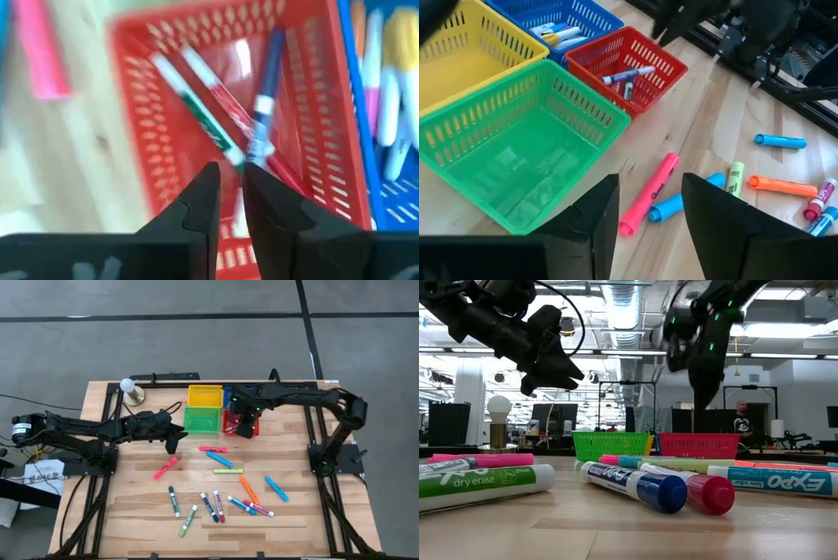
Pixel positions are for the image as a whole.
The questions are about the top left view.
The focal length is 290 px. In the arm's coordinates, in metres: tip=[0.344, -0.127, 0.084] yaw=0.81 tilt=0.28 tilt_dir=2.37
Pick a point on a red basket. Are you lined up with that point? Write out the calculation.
Red basket: at (224, 66)
Where the gripper would land: (218, 140)
Gap right in the image ≈ 0.004 m
Gap up in the image ≈ 0.049 m
Image right, in the arm's axes = (cos(yaw), sin(yaw)) = (cos(0.81), sin(0.81)) = (0.689, 0.724)
Image up, in the arm's axes = (-sin(yaw), cos(yaw)) = (-0.724, 0.689)
Move = gap right × image right + gap up × image up = 0.004 × (0.689, 0.724) + 0.049 × (-0.724, 0.689) = (-0.033, 0.037) m
Goal = tip + move = (0.344, -0.127) + (-0.033, 0.037) = (0.311, -0.090) m
Distance to move = √((-0.033)² + 0.037²) = 0.050 m
Lined up (within 0.02 m)? 0.050 ≥ 0.02, so no
